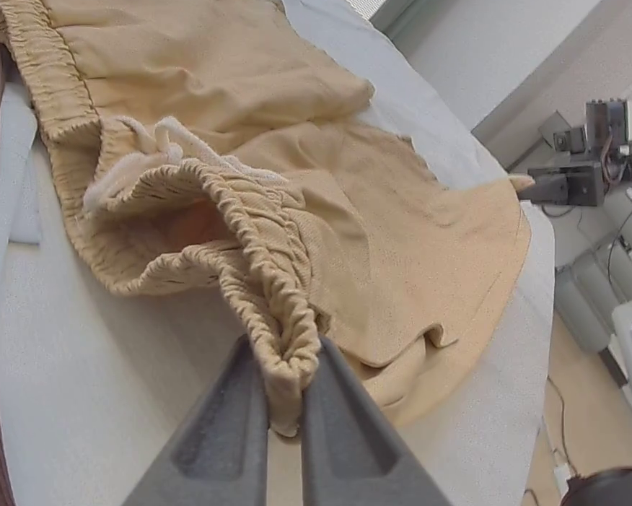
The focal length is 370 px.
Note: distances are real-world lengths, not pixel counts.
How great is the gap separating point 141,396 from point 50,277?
0.185ft

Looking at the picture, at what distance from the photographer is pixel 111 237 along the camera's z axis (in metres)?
0.14

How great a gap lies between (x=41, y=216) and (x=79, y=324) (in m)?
0.05

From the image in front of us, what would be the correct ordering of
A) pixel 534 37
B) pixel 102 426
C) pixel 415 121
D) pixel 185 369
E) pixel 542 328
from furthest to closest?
1. pixel 534 37
2. pixel 415 121
3. pixel 542 328
4. pixel 185 369
5. pixel 102 426

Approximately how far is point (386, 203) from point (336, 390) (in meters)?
0.29

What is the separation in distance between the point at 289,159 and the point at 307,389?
0.635 feet

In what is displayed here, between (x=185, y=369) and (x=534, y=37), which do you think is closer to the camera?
(x=185, y=369)

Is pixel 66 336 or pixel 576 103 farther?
pixel 576 103

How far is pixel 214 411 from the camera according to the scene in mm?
69

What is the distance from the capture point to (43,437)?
10.1 cm

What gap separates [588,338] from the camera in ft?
7.39

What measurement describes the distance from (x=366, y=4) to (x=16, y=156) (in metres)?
2.22

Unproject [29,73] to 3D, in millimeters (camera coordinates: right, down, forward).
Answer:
(-135, -76, 130)

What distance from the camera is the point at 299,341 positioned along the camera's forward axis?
0.273 ft

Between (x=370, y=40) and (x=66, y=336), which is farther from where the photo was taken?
(x=370, y=40)

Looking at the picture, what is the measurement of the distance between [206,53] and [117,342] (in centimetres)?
20.9

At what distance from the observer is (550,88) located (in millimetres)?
2149

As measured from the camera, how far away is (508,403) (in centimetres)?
32.2

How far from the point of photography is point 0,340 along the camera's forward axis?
0.337ft

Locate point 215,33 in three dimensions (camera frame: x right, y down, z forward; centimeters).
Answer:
(-8.4, -18.2, 26.9)

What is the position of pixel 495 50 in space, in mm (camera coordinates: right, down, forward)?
(1046, -1068, 1788)

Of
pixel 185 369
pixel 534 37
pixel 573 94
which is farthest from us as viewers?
pixel 573 94

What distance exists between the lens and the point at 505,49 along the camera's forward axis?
176.3 centimetres
